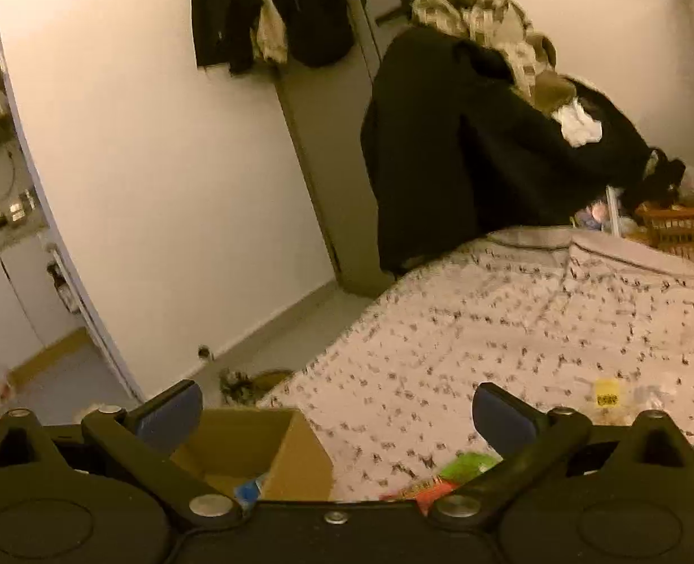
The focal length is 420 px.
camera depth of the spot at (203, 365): 54.3 in
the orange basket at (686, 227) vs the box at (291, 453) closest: the box
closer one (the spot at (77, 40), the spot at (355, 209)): the spot at (77, 40)
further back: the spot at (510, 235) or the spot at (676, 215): the spot at (510, 235)
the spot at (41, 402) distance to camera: 61.7 in
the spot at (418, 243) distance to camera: 26.6 in
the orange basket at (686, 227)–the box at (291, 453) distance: 21.3 in
